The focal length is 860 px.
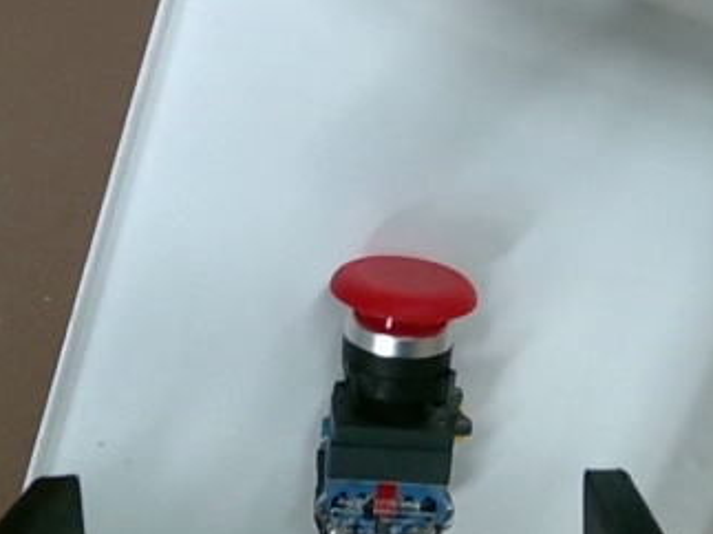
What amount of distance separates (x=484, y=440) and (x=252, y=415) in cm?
6.9

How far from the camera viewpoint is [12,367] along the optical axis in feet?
1.36

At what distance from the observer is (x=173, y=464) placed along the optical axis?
259mm

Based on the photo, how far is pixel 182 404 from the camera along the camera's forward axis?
254 mm

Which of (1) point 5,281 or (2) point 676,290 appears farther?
(1) point 5,281

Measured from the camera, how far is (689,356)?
252 millimetres

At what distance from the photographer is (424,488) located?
9.11 inches

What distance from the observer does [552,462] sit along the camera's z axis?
0.26 metres

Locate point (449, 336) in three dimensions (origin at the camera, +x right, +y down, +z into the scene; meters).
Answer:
(0.024, 0.018, 0.225)

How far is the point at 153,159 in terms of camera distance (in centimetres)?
23.3

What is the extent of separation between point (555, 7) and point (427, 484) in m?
0.13

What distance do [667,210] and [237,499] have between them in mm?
152

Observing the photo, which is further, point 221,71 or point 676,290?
point 676,290

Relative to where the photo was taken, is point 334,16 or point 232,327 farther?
point 232,327

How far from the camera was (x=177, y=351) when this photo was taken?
0.817 feet

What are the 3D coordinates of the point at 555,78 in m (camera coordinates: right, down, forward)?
(0.055, -0.052, 0.230)

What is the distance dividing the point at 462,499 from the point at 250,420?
2.70 inches

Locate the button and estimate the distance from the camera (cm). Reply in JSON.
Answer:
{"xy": [396, 407], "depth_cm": 22.4}
